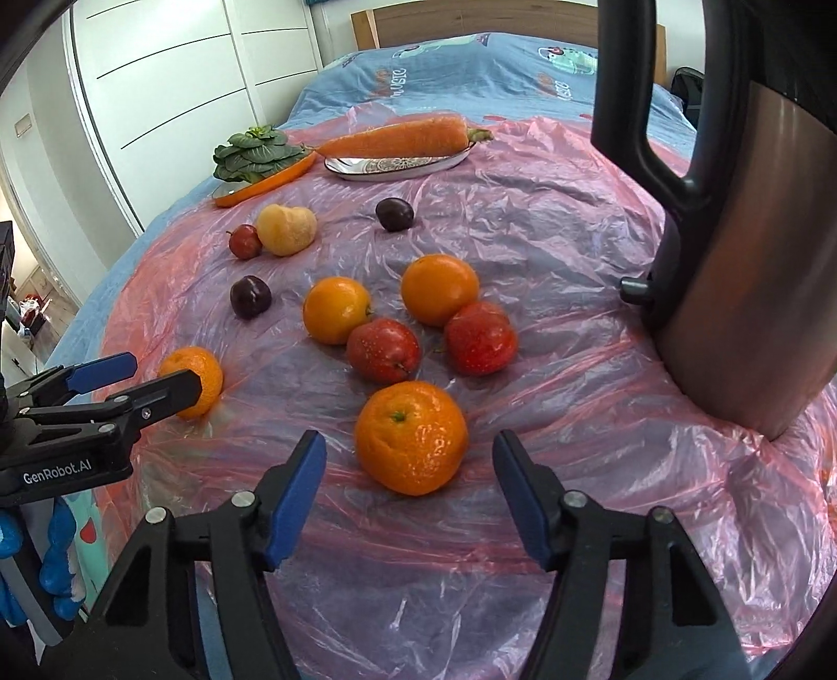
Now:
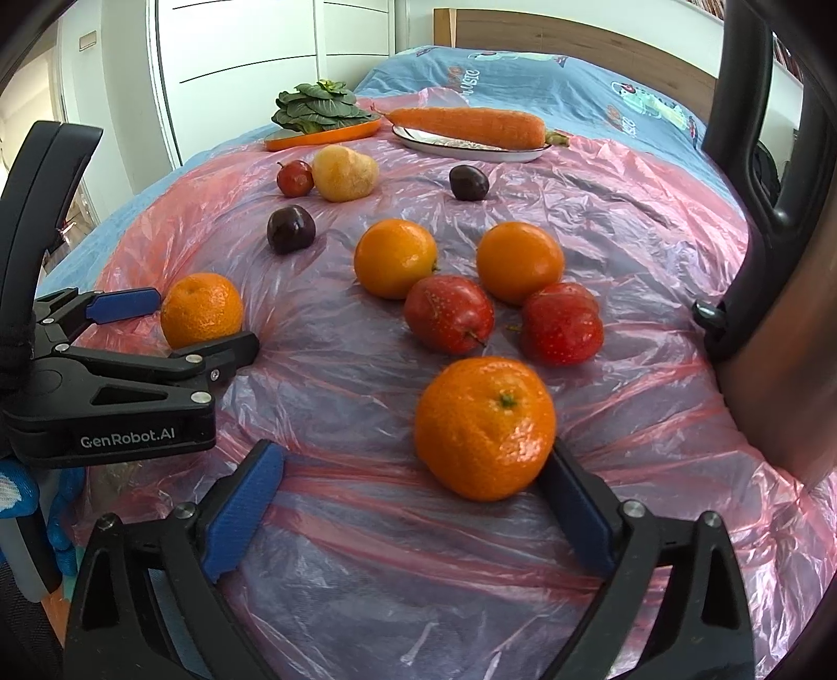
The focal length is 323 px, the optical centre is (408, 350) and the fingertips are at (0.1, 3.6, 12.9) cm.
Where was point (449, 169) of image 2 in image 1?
[376, 202]
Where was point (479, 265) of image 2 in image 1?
[405, 300]
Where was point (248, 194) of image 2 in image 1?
[208, 264]
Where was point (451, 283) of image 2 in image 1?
[377, 328]
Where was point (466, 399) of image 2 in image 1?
[372, 420]
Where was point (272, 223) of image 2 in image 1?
[233, 295]
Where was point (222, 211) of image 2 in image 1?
[188, 285]
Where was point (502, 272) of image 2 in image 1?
[424, 304]
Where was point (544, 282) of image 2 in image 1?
[461, 304]
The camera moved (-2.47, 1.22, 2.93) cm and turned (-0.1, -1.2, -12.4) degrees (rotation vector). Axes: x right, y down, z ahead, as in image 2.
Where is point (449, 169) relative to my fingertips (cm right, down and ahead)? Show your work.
In image 1: (376, 202)
Lens distortion: too large to triangulate
Depth by eye ≈ 24.0 cm
Right of the camera ≈ 3.5 cm
Down from the camera ≈ -15.4 cm
Offset = (right, down, depth) − fingertips = (3.5, -15.4, 24.0) − (0.1, 3.6, 12.9) = (3.4, -19.0, 11.1) cm
Between the fingers? no
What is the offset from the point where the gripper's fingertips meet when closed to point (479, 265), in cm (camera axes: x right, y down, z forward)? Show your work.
In image 1: (405, 300)
Lens distortion: small
Corrected for the turn = (405, 300) rotated by (0.1, 1.2, 12.4) degrees = (423, 301)
Shift in x = 423 − 479 = -56 px
Pixels from centre = 423 − 408 = 15 px
Depth = (focal length × move right − pixels from centre × move ahead) / shift = (323 × (-2.47) − 15 × 2.93) / (-56) = (-797.81 − 43.95) / (-56) = -841.76 / (-56) = 15.0 cm
Right of the camera ≈ 3.4 cm
Down from the camera ≈ -4.1 cm
Offset = (right, down, depth) − fingertips = (3.4, -4.1, 15.0) − (0.1, 3.6, 12.9) = (3.3, -7.7, 2.1) cm
Between the fingers? no
